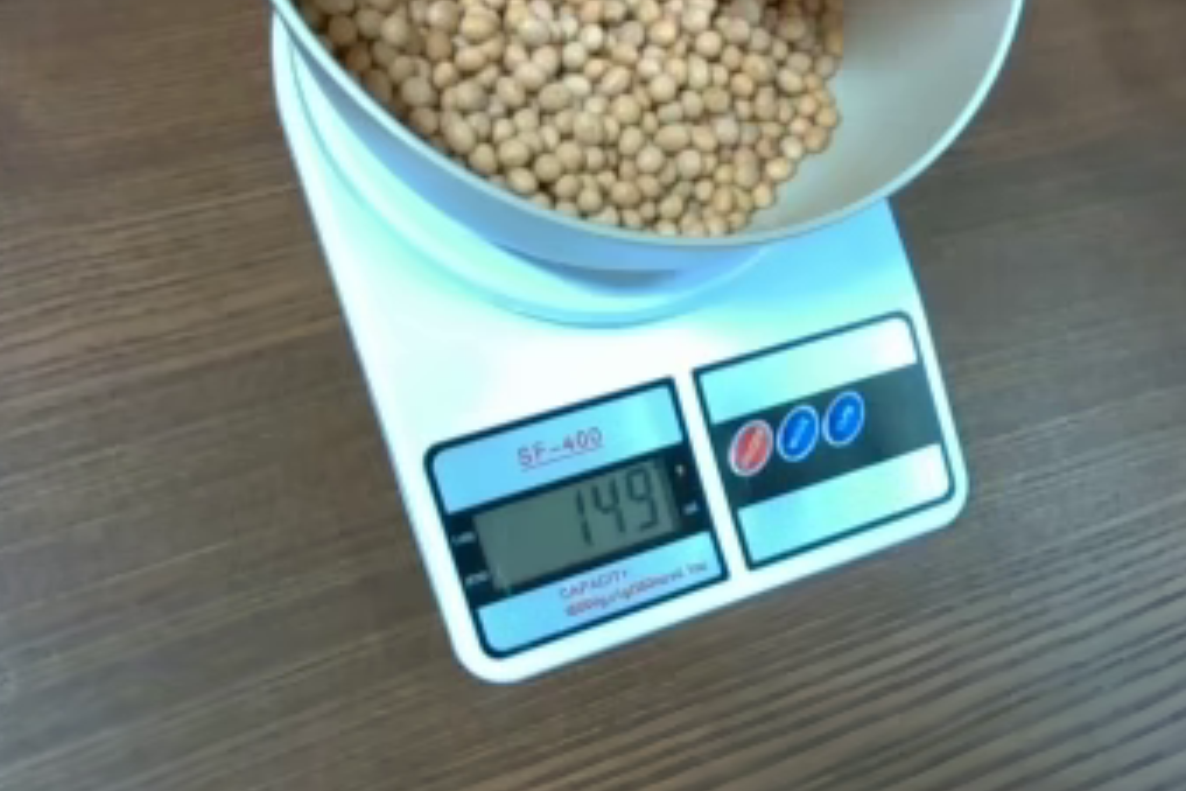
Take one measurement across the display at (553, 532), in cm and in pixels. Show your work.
Real size ≈ 5.1 cm
Opposite edges: (484, 556), (670, 492)
Size in pixels = √((670 - 484)² + (556 - 492)²) = 197 px
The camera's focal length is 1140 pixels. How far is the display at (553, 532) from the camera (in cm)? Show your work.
Depth = focal length · real size / size in pixels = 1140 · 5.1 / 197 = 29.5 cm
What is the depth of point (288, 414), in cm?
29.0
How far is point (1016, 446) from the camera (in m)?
0.349
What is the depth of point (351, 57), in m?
0.238
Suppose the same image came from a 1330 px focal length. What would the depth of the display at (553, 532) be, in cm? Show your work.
Depth = focal length · real size / size in pixels = 1330 · 5.1 / 197 = 34.4 cm
